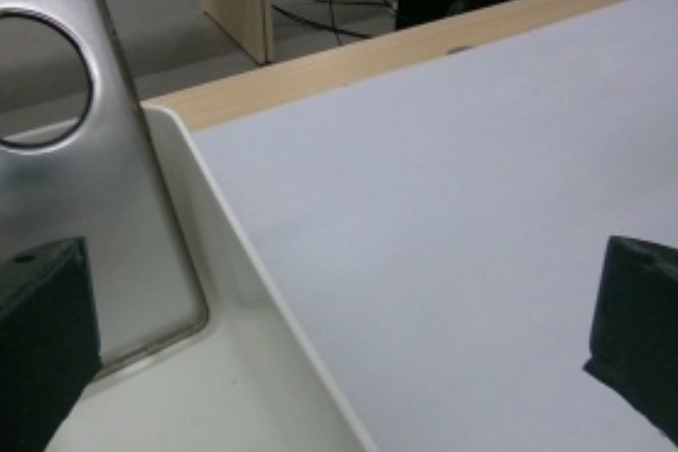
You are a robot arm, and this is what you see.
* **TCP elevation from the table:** 0.14 m.
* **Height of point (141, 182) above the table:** 0.07 m.
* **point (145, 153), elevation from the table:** 0.08 m.
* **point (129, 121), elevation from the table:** 0.10 m.
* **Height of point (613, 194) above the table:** 0.00 m.
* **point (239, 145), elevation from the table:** 0.00 m.
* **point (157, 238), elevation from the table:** 0.05 m.
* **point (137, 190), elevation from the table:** 0.07 m.
